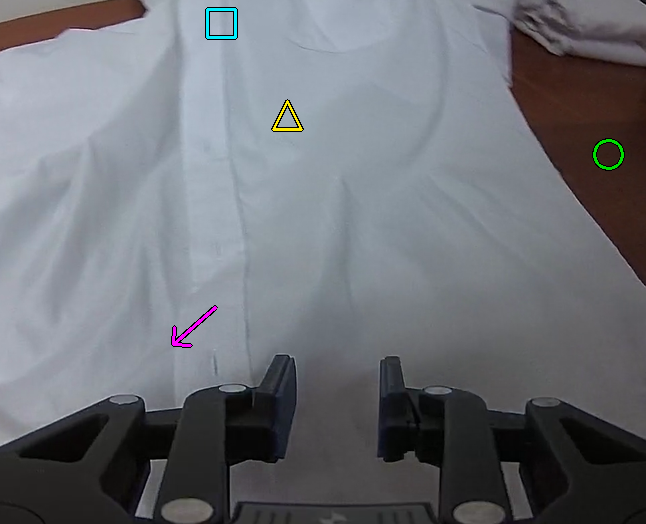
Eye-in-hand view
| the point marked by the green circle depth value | 0.404 meters |
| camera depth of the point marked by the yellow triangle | 0.335 meters |
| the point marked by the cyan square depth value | 0.356 meters |
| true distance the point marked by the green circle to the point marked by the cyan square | 0.359 meters |
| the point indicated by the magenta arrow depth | 0.241 meters |
